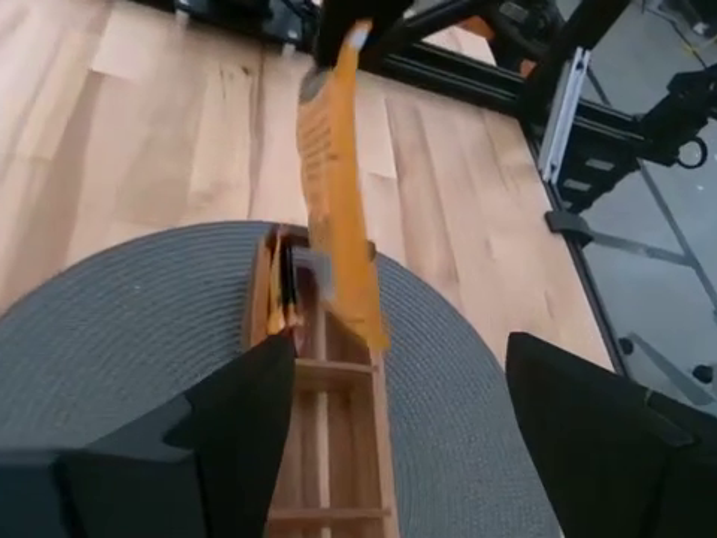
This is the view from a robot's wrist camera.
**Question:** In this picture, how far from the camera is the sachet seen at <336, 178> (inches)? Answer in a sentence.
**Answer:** The camera is 4.7 inches from the sachet seen at <336, 178>.

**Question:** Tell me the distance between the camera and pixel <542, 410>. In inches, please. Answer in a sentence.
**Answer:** The camera is 3.5 inches from pixel <542, 410>.

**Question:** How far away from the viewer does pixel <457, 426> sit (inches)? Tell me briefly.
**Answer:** Estimated at 13.4 inches.

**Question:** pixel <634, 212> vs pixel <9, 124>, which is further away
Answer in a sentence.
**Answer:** I'd go with pixel <634, 212>.

